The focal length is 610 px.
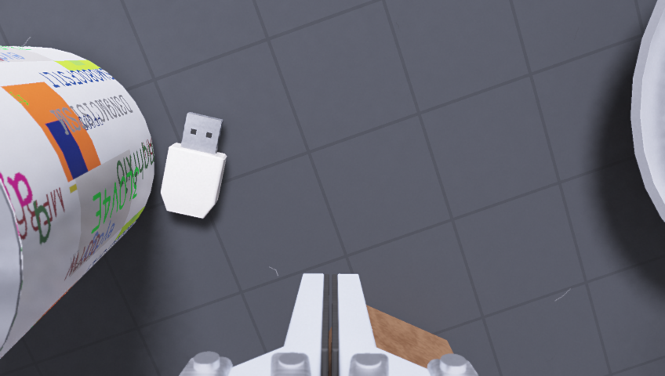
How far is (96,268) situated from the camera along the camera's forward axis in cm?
22.1

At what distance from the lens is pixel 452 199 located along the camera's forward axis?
22.2 centimetres

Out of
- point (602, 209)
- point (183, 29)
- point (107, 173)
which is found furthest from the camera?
point (602, 209)

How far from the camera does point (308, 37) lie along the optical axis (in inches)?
8.15

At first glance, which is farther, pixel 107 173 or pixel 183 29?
pixel 183 29

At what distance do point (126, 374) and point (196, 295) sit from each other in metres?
0.042

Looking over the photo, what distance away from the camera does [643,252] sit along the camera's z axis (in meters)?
0.230

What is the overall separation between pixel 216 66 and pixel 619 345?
18.6 cm

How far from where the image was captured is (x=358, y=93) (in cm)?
21.2

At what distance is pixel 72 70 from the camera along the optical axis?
0.578 feet

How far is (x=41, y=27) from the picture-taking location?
0.203 meters

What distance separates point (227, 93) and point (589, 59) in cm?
12.7

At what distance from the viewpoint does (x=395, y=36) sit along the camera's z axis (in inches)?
8.20

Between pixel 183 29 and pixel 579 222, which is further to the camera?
pixel 579 222

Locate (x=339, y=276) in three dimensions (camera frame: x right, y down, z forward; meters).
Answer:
(0.002, 0.022, 0.153)

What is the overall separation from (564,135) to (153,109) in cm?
14.6

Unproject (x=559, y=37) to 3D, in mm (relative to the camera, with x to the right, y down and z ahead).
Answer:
(79, -52, 211)
